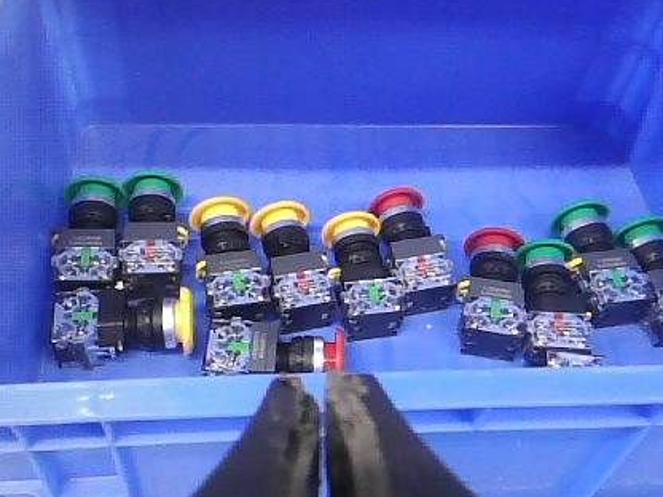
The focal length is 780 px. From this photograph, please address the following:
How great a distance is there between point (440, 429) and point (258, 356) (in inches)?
5.95

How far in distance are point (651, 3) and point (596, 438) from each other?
32.7 centimetres

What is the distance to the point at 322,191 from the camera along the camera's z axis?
0.541m

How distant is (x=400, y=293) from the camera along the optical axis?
45.9 cm

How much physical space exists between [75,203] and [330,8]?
7.94 inches

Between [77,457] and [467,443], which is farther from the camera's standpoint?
[467,443]

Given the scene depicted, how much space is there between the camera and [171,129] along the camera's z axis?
0.564 metres

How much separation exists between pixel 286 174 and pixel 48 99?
0.534 ft

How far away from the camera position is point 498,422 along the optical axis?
29.4 cm

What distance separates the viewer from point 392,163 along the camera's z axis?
1.852 feet

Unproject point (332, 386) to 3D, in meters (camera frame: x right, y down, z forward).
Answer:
(0.000, 0.020, 0.113)

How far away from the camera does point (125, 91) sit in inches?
21.23

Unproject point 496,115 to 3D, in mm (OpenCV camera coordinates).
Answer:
(123, -100, 588)

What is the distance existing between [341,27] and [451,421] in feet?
1.007

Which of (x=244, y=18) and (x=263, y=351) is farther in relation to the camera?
(x=244, y=18)

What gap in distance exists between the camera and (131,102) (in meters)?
0.547

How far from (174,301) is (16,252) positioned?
87 millimetres

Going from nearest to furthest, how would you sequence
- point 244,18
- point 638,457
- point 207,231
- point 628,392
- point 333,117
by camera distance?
point 628,392 → point 638,457 → point 207,231 → point 244,18 → point 333,117

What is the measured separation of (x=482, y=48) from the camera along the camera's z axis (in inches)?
21.20

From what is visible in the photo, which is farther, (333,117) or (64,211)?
(333,117)

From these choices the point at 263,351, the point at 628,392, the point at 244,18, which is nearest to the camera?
the point at 628,392

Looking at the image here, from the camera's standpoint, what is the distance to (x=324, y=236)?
1.609 feet

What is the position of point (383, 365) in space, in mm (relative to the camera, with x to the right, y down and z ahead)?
(30, 69, 459)
